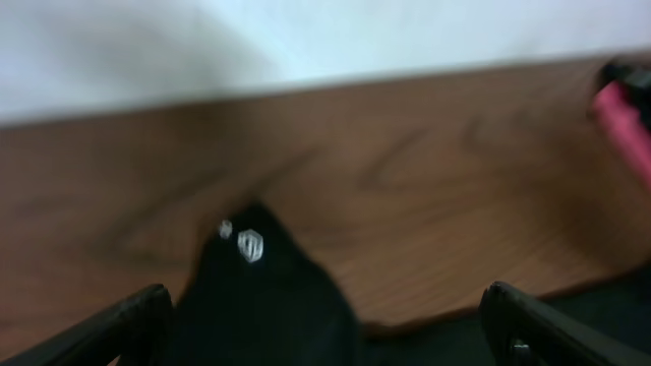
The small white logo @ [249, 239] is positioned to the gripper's left.
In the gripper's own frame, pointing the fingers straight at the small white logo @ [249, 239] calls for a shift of 5.6 cm left and 7.0 cm down.
